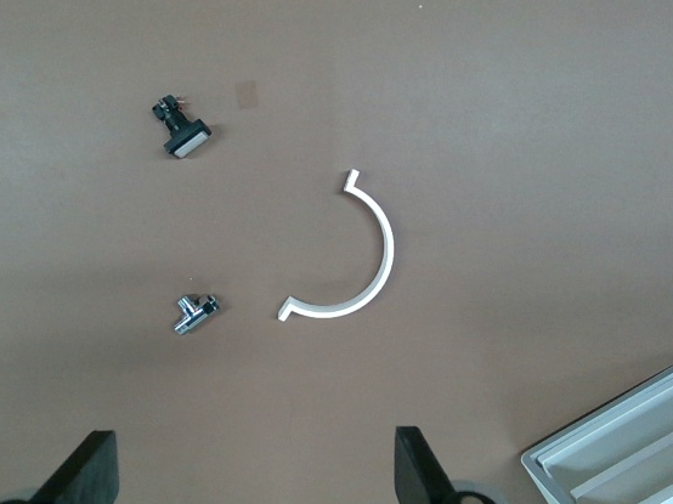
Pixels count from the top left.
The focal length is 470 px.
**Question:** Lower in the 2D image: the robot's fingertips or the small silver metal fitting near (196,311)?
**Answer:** The robot's fingertips are lower in the 2D image.

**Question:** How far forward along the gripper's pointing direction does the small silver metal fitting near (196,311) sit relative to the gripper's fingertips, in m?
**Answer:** Approx. 0.390 m.

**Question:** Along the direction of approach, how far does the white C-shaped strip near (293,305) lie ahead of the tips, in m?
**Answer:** Around 0.394 m to go.

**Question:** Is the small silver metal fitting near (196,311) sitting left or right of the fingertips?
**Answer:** The small silver metal fitting near (196,311)? left.

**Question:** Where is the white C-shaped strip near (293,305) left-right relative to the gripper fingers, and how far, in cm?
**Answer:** For the white C-shaped strip near (293,305): 1.6 cm right.

